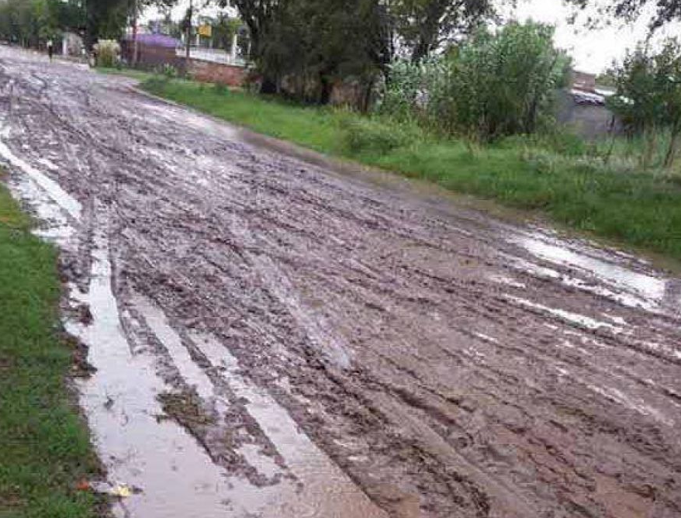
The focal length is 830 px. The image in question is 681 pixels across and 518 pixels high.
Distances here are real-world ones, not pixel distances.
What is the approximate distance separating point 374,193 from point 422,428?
10513mm

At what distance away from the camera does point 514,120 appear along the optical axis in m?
25.7

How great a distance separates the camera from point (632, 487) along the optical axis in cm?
489

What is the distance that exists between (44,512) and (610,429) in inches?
145

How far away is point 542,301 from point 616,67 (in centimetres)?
2932

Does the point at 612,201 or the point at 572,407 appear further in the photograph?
the point at 612,201

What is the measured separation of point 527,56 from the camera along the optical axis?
24.9 meters

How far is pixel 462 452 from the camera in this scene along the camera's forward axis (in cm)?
521

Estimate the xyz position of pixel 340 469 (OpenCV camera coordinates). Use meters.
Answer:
(0.00, 1.28, 5.01)

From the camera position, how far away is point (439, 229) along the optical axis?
12.5m

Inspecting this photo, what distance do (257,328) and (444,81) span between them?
66.0 ft

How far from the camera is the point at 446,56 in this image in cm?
2912

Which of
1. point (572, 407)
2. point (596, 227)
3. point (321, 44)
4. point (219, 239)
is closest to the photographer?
point (572, 407)

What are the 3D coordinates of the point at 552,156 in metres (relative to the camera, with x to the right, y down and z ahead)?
(5.22, -2.53, 20.25)

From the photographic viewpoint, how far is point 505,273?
995 cm

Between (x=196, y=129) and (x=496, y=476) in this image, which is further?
(x=196, y=129)

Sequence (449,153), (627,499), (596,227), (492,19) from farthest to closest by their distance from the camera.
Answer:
(492,19), (449,153), (596,227), (627,499)

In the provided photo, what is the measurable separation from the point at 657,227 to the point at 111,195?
8745mm

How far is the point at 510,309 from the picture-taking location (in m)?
8.37

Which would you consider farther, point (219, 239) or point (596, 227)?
point (596, 227)

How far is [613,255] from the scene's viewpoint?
12.2 m

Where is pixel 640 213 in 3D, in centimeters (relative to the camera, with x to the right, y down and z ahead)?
(520, -79, 1424)

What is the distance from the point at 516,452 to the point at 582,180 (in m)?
12.6
